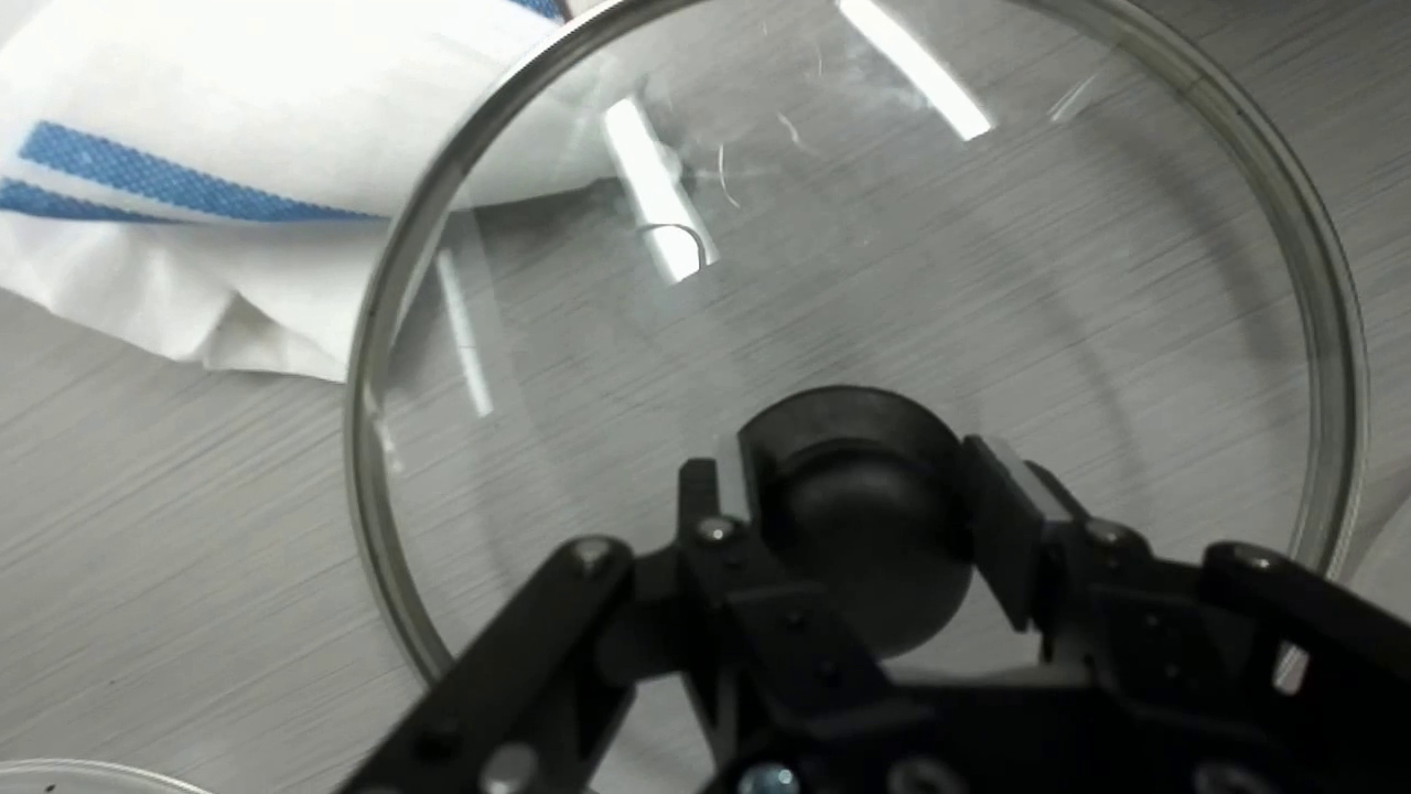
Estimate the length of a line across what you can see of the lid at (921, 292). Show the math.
Real size ≈ 23.9 cm
Edge pixels: (354, 358), (1337, 244)
Size in the image = √((1337 - 354)² + (358 - 244)²) = 990 px
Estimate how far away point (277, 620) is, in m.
0.284
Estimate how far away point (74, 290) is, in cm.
22.2
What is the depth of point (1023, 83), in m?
0.229
